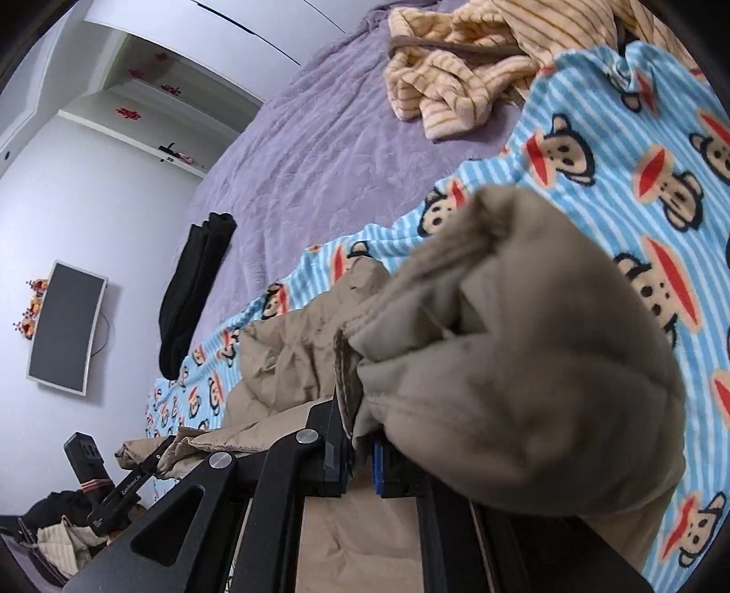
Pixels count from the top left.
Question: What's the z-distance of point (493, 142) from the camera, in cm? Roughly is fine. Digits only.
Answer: 25

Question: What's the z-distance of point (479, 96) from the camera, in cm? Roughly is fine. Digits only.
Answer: 22

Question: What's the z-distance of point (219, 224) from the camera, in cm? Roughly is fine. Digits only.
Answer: 63

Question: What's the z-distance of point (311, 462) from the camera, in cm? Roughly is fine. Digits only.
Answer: 7

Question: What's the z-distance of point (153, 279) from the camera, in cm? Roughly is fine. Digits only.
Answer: 155

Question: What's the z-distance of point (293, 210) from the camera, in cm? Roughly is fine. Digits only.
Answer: 49

